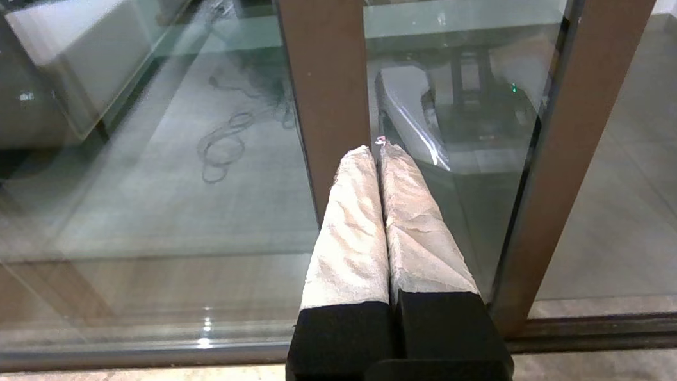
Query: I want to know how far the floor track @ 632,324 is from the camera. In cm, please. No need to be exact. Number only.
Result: 99
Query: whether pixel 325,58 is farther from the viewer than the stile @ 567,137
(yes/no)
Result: No.
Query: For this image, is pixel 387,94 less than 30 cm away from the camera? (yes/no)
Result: No.
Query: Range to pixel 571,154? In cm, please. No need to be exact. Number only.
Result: 60
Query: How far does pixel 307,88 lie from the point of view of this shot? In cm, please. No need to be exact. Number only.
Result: 47
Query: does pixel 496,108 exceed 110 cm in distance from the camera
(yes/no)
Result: No.
